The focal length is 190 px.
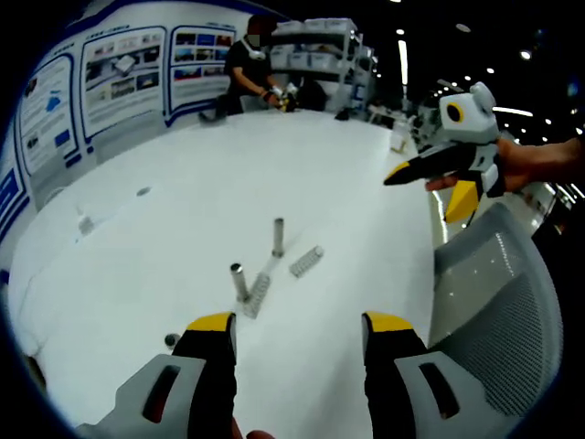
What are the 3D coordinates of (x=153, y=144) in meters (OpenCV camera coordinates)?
(-0.652, -0.365, 0.653)

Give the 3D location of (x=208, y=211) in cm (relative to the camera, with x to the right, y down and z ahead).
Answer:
(-15.3, -2.2, 31.6)

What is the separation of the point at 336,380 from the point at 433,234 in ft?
1.086

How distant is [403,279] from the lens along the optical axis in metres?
0.239

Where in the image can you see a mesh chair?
(494,303)

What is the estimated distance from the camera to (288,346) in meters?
0.166

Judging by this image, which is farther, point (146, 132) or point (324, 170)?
point (146, 132)

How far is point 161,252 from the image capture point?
233mm

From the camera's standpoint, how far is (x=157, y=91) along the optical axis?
125.9 cm

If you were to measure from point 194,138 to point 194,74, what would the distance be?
175.4 cm

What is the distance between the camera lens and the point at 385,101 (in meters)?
4.662

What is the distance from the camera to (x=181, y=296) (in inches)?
7.47

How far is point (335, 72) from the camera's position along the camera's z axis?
166.4 centimetres

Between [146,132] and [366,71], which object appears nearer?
[146,132]

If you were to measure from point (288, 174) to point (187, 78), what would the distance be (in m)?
2.193

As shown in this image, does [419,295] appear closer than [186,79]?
Yes

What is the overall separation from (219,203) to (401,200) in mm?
398

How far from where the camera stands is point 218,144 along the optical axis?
602 mm
